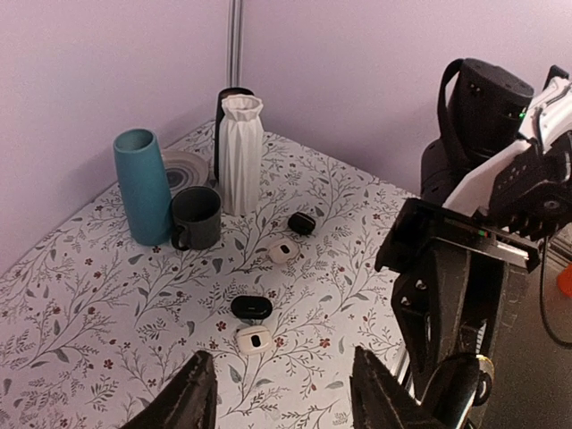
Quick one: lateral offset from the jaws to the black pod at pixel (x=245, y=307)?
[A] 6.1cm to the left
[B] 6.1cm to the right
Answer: [A] 6.1cm to the left
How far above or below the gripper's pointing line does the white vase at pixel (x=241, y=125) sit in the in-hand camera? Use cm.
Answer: 0.4cm up
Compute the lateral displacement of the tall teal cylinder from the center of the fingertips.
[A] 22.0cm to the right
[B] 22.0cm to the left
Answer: [B] 22.0cm to the left
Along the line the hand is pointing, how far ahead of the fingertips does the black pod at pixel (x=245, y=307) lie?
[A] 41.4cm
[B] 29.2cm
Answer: [B] 29.2cm
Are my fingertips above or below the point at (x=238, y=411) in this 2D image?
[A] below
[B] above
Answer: [B] above
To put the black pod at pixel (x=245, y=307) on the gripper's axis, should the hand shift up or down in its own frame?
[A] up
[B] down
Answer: [B] down
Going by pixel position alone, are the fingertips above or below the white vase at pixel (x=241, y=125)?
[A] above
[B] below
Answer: [B] below
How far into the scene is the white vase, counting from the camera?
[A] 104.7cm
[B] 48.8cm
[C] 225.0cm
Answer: [B] 48.8cm
